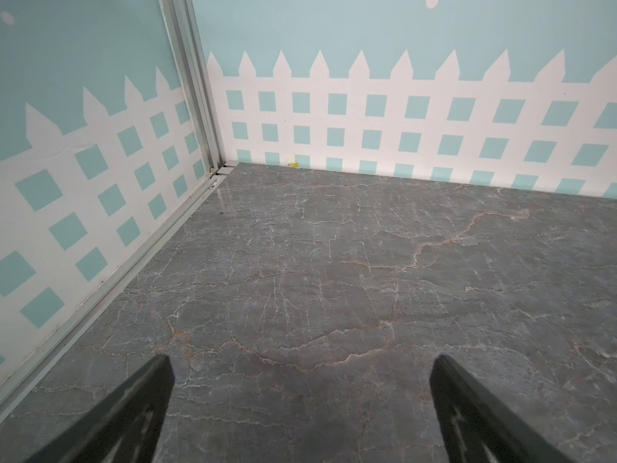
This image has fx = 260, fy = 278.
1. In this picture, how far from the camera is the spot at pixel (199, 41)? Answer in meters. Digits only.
0.399
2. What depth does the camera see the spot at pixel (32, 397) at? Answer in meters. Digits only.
0.187
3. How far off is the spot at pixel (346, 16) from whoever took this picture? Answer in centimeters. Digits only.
34.7
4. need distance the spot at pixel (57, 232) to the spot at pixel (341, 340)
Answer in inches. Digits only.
12.2
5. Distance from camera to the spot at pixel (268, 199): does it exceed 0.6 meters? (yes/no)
No
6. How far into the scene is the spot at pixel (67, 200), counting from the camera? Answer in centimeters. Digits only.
27.1
